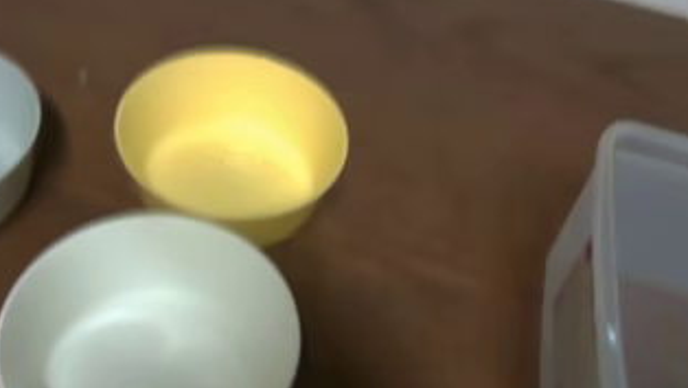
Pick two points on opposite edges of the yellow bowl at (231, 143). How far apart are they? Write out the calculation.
Real span ≈ 12.0 cm
Opposite edges: (120, 98), (337, 175)
Apparent span = sqrt((337 - 120)^2 + (175 - 98)^2) = 230 px
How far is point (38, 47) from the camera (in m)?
0.445
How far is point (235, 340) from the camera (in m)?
0.333
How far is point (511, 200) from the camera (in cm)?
43.7
